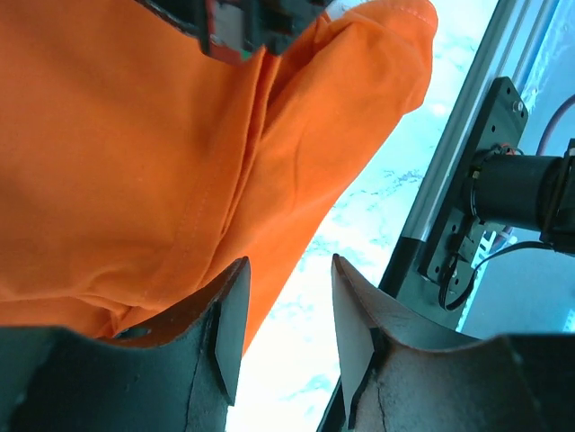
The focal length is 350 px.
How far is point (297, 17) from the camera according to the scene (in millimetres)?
75

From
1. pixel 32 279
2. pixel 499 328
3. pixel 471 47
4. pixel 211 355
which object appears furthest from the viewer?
pixel 499 328

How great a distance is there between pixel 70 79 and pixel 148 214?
62 millimetres

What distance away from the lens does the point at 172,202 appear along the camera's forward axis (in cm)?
15.9

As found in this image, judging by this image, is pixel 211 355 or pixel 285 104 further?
pixel 285 104

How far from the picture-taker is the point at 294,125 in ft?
0.56

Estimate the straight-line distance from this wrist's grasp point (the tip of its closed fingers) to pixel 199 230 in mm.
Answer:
43

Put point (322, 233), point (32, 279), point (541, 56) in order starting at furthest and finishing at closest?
point (541, 56) > point (322, 233) > point (32, 279)

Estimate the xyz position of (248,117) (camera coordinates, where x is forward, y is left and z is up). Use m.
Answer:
(0.153, 0.019, 0.044)

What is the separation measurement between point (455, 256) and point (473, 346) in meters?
0.30

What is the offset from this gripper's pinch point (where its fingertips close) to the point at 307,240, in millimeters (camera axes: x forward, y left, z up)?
(58, -11, 5)

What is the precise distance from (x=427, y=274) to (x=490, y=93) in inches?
6.75

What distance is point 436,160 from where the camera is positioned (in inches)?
11.52

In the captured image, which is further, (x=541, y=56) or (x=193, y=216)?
(x=541, y=56)

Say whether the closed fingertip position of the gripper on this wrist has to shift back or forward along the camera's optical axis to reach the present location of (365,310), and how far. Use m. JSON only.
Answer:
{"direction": "back", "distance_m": 0.064}

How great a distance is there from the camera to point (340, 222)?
9.64 inches

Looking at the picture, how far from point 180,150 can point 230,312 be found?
87 millimetres

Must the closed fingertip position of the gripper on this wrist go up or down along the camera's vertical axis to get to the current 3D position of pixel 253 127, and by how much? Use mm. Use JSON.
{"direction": "up", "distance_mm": 59}

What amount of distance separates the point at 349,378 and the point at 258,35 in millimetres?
92

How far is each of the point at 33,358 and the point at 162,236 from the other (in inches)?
5.31

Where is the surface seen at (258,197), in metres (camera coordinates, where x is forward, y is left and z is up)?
(0.166, 0.016, 0.009)

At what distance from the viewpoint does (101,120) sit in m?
0.15

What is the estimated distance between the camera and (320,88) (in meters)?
0.17

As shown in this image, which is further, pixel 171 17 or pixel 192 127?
pixel 192 127

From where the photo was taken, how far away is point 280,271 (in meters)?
0.20

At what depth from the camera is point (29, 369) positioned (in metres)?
0.03

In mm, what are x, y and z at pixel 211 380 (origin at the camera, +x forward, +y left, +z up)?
(79, 18, -37)
